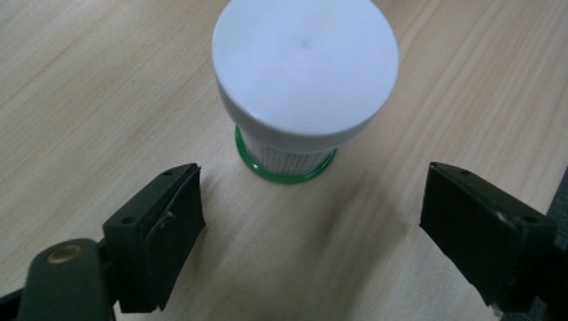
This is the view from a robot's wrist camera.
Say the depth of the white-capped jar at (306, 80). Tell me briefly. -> Relative to the camera, the white-capped jar at (306, 80) sits at a depth of 6.0 centimeters.
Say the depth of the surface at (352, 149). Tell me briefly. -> Relative to the camera, the surface at (352, 149) sits at a depth of 11.6 centimeters.
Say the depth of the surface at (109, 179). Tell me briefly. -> Relative to the camera, the surface at (109, 179) sits at a depth of 10.4 centimeters.
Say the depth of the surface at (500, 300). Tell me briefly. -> Relative to the camera, the surface at (500, 300) sits at a depth of 6.3 centimeters.
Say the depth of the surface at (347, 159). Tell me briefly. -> Relative to the camera, the surface at (347, 159) sits at a depth of 11.4 centimeters.
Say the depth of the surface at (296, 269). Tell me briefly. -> Relative to the camera, the surface at (296, 269) sits at a depth of 10.2 centimeters.
